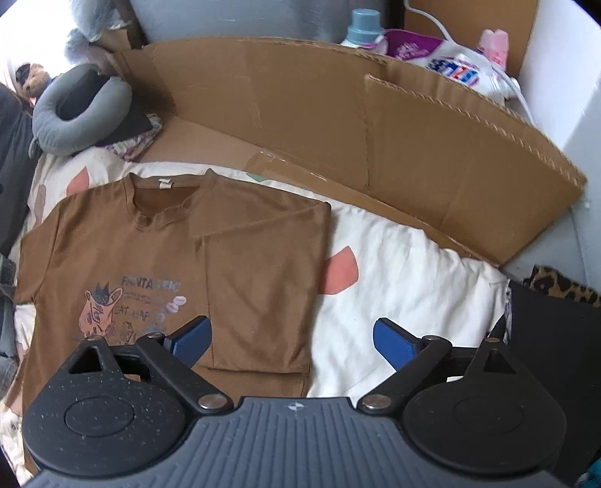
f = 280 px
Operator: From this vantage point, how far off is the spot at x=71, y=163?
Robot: Looks like 452 mm.
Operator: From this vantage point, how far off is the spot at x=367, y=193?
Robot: Looks like 406 mm.
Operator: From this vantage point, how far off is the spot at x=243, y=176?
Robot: Looks like 442 mm.
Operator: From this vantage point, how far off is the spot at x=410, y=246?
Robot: Looks like 342 mm.
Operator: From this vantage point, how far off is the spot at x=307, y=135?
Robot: Looks like 383 mm.
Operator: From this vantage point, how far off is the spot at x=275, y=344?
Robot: Looks like 312 mm.
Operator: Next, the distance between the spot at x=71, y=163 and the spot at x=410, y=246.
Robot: The distance is about 698 mm.
